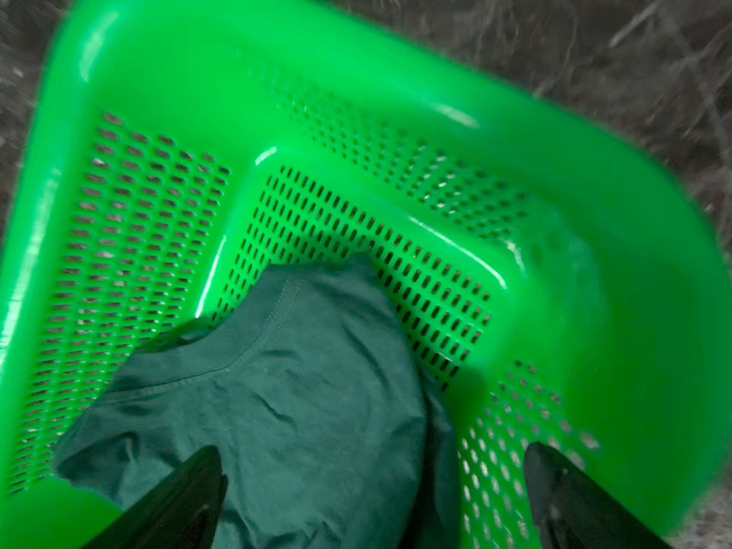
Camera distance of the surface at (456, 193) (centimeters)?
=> 13.0
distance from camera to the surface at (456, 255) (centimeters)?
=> 17.3
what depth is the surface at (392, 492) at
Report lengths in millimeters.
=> 158
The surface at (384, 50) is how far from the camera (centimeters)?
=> 8.2
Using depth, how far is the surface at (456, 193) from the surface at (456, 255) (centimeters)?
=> 4.9
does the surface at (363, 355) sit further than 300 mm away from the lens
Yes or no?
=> no
